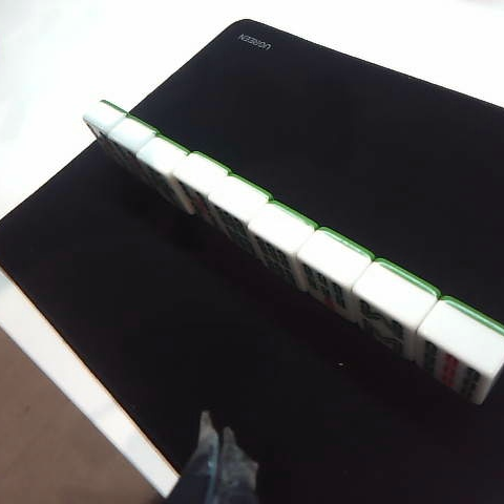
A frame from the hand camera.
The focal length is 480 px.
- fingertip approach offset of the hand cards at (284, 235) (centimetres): 14
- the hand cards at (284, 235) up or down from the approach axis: down
